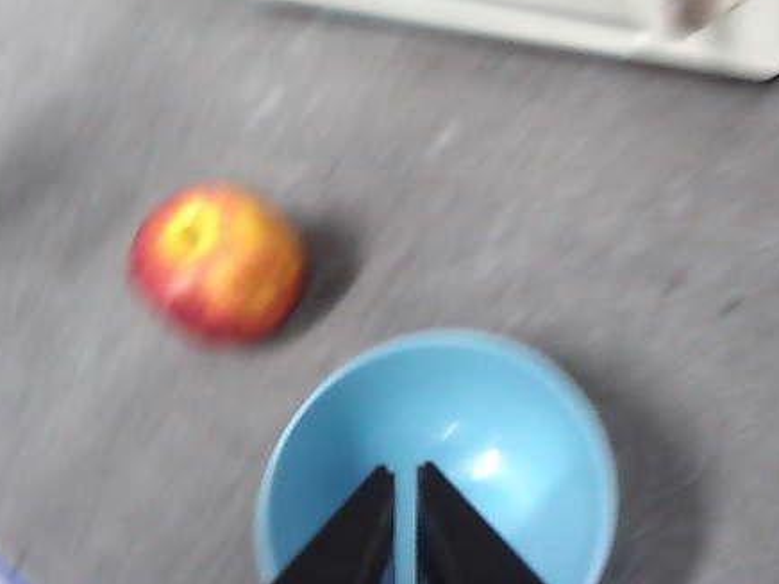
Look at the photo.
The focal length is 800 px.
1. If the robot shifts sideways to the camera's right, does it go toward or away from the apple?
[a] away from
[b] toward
a
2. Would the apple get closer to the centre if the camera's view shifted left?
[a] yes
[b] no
a
